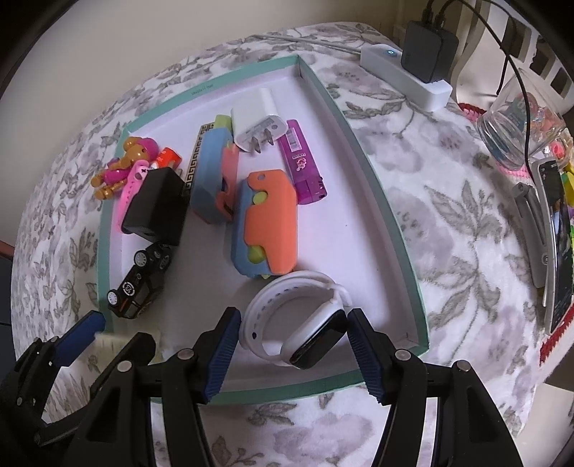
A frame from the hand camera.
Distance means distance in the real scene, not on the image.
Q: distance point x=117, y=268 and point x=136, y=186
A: about 8.1 centimetres
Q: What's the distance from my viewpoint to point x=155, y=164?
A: about 16.3 centimetres
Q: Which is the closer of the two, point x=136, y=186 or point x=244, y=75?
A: point x=136, y=186
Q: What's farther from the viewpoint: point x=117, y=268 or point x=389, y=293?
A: point x=117, y=268
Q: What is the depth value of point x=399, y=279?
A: about 12.4 centimetres
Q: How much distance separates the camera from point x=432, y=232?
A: about 13.9 centimetres
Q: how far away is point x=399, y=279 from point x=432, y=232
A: about 5.1 centimetres
